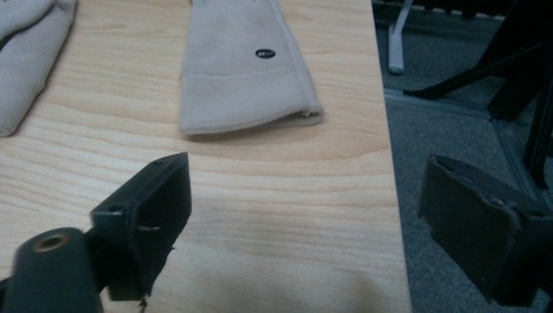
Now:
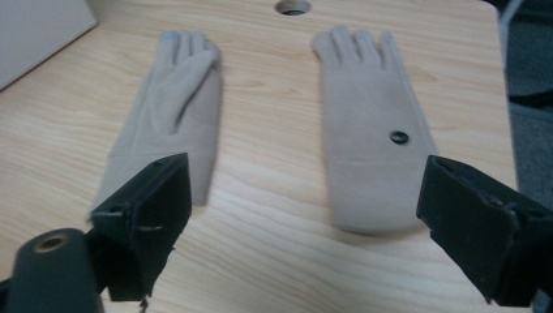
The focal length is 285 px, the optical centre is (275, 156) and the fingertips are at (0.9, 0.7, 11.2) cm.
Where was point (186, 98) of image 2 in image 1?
[13, 29]
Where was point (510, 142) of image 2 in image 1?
[378, 60]
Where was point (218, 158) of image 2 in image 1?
[50, 90]
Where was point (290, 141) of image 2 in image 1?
[146, 70]
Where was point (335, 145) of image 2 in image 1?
[193, 63]
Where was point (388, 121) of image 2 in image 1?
[254, 42]
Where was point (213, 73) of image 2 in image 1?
[58, 12]
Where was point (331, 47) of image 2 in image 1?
out of view
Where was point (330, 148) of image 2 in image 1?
[187, 66]
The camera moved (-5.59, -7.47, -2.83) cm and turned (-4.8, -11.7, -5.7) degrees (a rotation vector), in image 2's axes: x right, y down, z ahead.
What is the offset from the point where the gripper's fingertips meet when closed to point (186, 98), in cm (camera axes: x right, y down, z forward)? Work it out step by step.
Match in image 1: (13, 29)
Lens distortion: small
With the camera's turn undone = (13, 29) rotated by (4.8, 11.7, 5.7) degrees = (109, -1)
Disparity in y = -1 - 98 = -99 px
Pixels from centre = -1 - 156 = -157 px
Depth = (focal length * move down - pixels from centre * move ahead) / disparity = (285 * (-7.47) - (-157) * (-2.83)) / (-99) = (-2128.95 - 444.31) / (-99) = -2573.26 / (-99) = 26.0 cm
Right of the camera = (x - centre x) * depth / focal length = (186 - 275) * 26.0 / 285 = -8.1 cm
Down from the camera = (y - centre y) * depth / focal length = (98 - 156) * 26.0 / 285 = -5.3 cm
Offset = (right, down, depth) - fingertips = (-8.1, -5.3, 26.0) - (0.9, 0.7, 11.2) = (-9.0, -6.0, 14.8) cm
Is that point where the fingertips would close? no
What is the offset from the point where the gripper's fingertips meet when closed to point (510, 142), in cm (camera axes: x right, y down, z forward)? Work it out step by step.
Match in image 1: (378, 60)
Lens distortion: small
With the camera's turn undone = (378, 60) rotated by (4.8, 11.7, 5.7) degrees = (467, 36)
Disparity in y = 36 - 142 = -106 px
Pixels from centre = 36 - 156 = -120 px
Depth = (focal length * move down - pixels from centre * move ahead) / disparity = (285 * (-7.47) - (-120) * (-2.83)) / (-106) = (-2128.95 - 339.6) / (-106) = -2468.55 / (-106) = 23.3 cm
Right of the camera: about 19.4 cm
Down from the camera: about -1.1 cm
Offset = (right, down, depth) - fingertips = (19.4, -1.1, 23.3) - (0.9, 0.7, 11.2) = (18.5, -1.8, 12.1) cm
Is that point where the fingertips would close? no
